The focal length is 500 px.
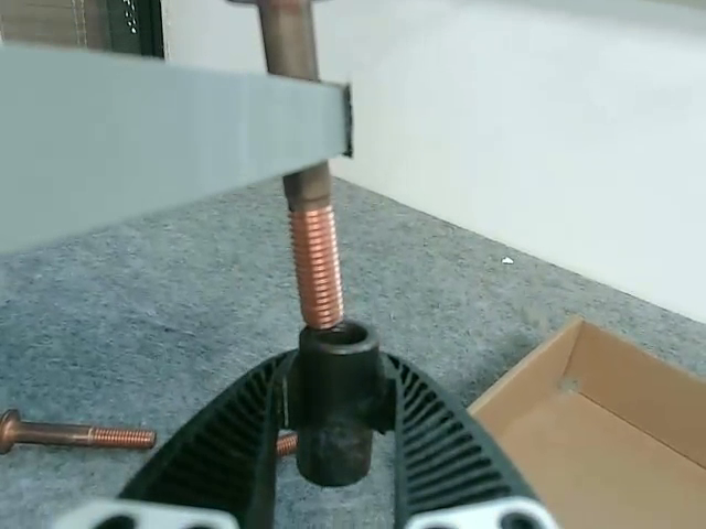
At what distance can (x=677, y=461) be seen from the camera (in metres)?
0.284

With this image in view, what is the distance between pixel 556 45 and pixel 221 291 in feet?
1.120

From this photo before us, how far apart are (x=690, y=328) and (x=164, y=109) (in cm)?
47.0

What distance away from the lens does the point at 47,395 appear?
266mm

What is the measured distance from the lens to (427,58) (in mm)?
485

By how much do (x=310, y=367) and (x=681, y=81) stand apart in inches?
16.16

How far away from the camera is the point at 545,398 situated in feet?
1.014

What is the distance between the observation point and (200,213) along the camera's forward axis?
466 millimetres

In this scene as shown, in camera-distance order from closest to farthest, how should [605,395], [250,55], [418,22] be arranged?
[605,395] < [418,22] < [250,55]

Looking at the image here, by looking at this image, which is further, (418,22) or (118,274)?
(418,22)

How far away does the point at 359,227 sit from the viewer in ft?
1.606

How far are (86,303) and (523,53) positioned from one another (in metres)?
0.400

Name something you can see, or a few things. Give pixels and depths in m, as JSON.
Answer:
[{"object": "black cylindrical sleeve", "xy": [333, 409], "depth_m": 0.109}]

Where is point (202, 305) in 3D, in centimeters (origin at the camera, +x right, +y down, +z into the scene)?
(-11.4, 2.9, 34.9)

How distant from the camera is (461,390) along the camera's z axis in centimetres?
31.4

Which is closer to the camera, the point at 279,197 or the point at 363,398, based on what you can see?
the point at 363,398

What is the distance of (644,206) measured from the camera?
425mm

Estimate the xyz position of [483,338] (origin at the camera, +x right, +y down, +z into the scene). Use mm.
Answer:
(87, 54, 365)
